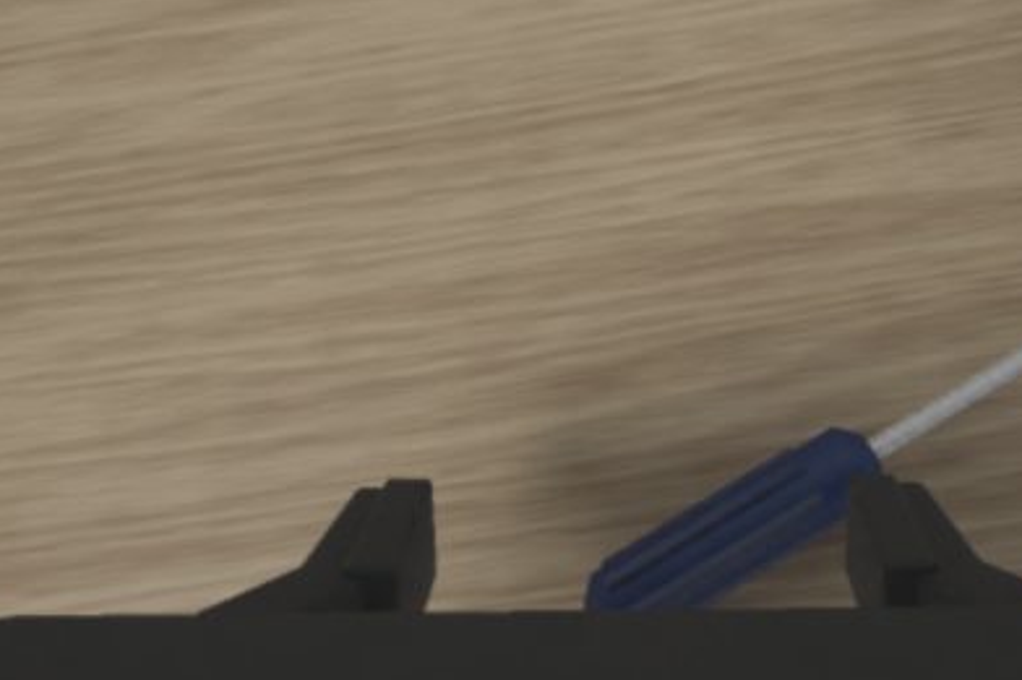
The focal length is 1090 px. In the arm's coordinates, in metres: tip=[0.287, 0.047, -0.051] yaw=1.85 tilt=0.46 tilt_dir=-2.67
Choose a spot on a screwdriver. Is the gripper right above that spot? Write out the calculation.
Screwdriver: at (809, 485)
Spot straight below the gripper: (657, 513)
Offset right in the picture ≈ 0.022 m
Offset up in the picture ≈ 0.004 m
Picture right, in the arm's axes = (cos(yaw), sin(yaw)) = (cos(1.85), sin(1.85)) = (-0.276, 0.961)
Picture up, in the arm's axes = (-sin(yaw), cos(yaw)) = (-0.961, -0.276)
Move = offset right × picture right + offset up × picture up = 0.022 × (-0.276, 0.961) + 0.004 × (-0.961, -0.276) = (-0.010, 0.020) m
New position = tip + move = (0.287, 0.047) + (-0.010, 0.020) = (0.277, 0.067) m
Length of the move = √((-0.010)² + 0.020²) = 0.022 m
Lined up (within 0.02 m)? 0.022 ≥ 0.02, so no
